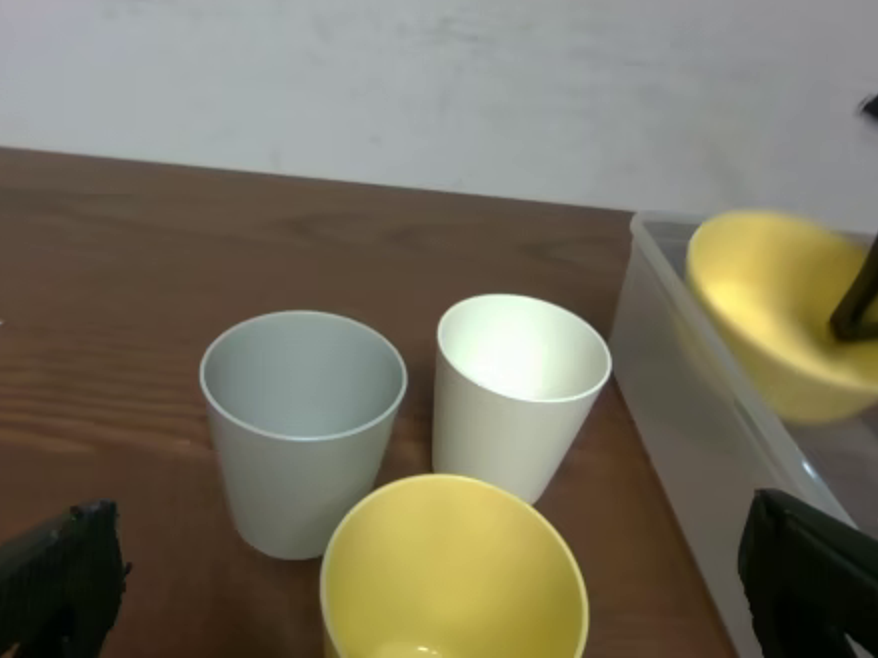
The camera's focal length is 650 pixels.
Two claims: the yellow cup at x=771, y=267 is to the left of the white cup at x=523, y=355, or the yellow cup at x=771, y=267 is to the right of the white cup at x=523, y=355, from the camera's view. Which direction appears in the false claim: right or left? left
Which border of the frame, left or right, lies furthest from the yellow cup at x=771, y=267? left
